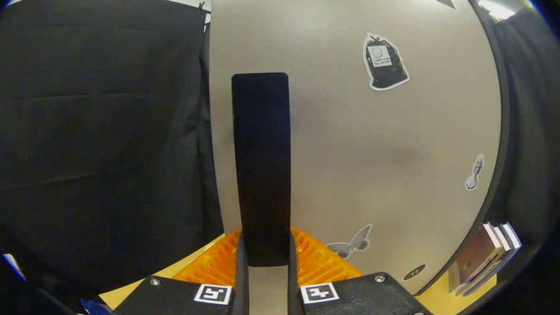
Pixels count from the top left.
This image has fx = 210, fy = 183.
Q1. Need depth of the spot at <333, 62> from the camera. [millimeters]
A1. Approximately 134 millimeters

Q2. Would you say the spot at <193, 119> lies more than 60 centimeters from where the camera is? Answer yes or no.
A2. Yes

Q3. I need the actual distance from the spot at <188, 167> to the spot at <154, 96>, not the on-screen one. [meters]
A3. Approximately 0.497 meters

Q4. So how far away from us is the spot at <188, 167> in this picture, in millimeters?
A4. Approximately 1152 millimeters

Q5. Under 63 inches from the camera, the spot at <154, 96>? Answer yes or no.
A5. Yes

